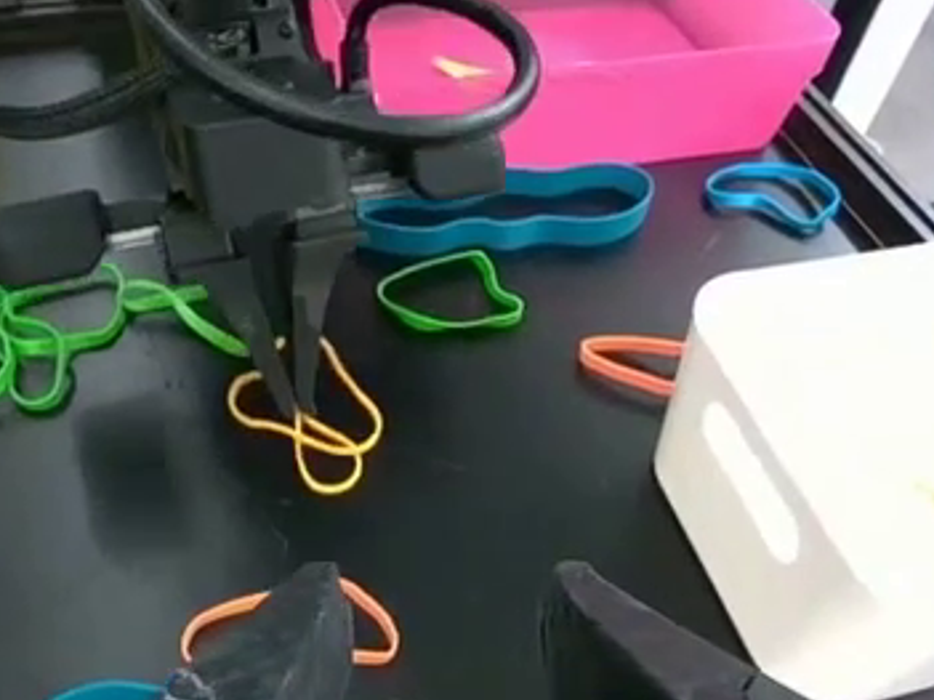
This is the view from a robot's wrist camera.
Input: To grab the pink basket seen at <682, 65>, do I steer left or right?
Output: Compared with the jaws, the pink basket seen at <682, 65> is off to the right.
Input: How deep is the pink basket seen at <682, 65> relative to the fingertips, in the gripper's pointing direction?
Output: Looking down the gripper's axis, the fingertips are behind the pink basket seen at <682, 65> by 37.0 centimetres.
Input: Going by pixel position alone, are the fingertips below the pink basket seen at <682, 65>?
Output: Yes.
